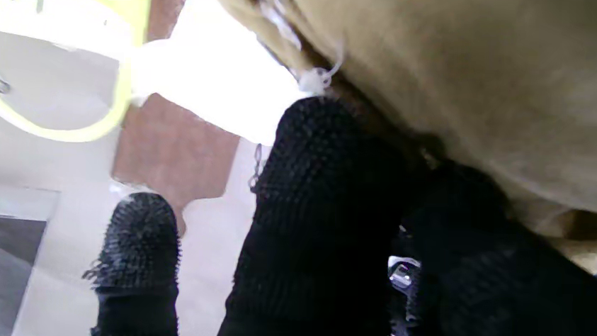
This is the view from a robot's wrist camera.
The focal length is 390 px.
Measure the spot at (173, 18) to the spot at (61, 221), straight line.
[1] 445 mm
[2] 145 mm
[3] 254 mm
[3]
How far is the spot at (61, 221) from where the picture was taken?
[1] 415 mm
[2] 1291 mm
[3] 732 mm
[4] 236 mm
[1]
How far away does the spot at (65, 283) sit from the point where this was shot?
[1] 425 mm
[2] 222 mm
[1]
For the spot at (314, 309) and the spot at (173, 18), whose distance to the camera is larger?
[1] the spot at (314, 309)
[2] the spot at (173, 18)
[2]
